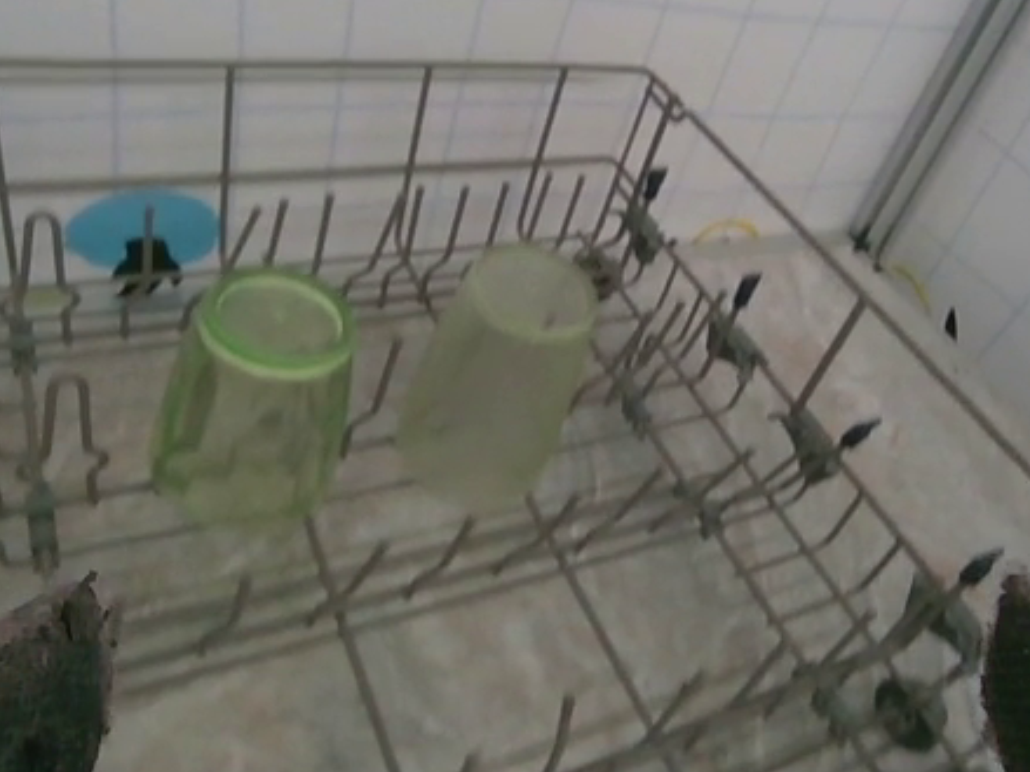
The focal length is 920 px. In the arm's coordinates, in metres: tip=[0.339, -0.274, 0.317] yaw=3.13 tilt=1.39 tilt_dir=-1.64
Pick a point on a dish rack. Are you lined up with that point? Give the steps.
Dish rack: pixel (705, 641)
Where the gripper would land, going straight down: below the picture
Gap right in the picture ≈ 0.165 m
Gap up in the picture ≈ 0.208 m
Picture right, in the arm's axes = (cos(yaw), sin(yaw)) = (cos(3.13), sin(3.13)) = (-1.000, 0.012)
Picture up, in the arm's axes = (-sin(yaw), cos(yaw)) = (-0.012, -1.000)
Move = gap right · picture right + gap up · picture up = 0.165 · (-1.000, 0.012) + 0.208 · (-0.012, -1.000) = (-0.167, -0.206) m
Target = tip + move = (0.339, -0.274) + (-0.167, -0.206) = (0.172, -0.480) m
Length of the move = √((-0.167)² + (-0.206)²) = 0.265 m
Lined up (within 0.02 m)? 0.265 ≥ 0.02, so no
